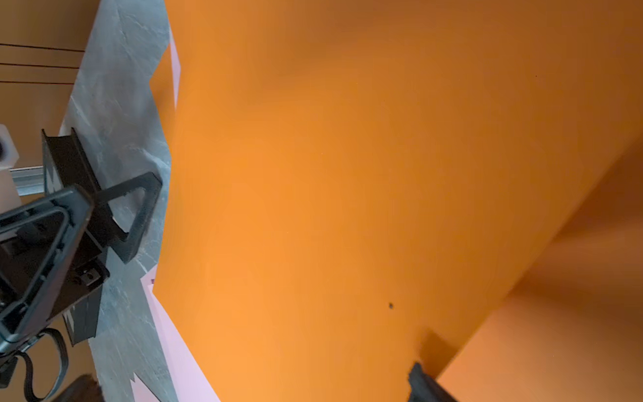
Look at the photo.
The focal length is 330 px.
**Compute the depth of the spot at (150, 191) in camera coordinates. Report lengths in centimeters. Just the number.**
25.9

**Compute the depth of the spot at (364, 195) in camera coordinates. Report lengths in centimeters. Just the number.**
13.9

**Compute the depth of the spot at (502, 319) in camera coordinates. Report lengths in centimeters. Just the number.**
12.2

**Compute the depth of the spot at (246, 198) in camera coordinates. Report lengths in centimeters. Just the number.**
18.4

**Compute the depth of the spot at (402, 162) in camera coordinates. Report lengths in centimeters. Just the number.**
12.9

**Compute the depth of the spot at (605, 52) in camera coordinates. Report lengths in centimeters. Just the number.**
9.8

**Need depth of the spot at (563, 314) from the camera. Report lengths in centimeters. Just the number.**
11.3

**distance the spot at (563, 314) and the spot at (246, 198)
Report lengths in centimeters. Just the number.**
13.6

